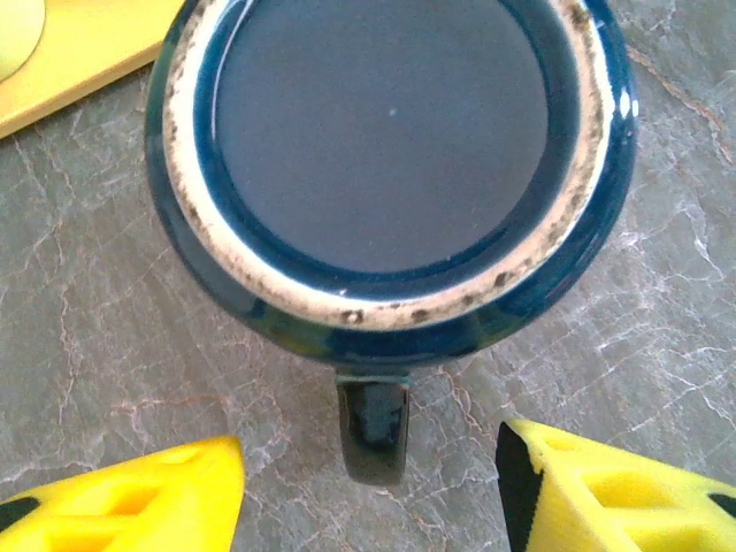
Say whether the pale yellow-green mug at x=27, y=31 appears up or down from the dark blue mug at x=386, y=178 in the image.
Up

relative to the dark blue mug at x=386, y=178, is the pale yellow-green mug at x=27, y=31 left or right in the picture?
Left

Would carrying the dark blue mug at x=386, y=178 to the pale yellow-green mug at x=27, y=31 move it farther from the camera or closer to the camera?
Farther

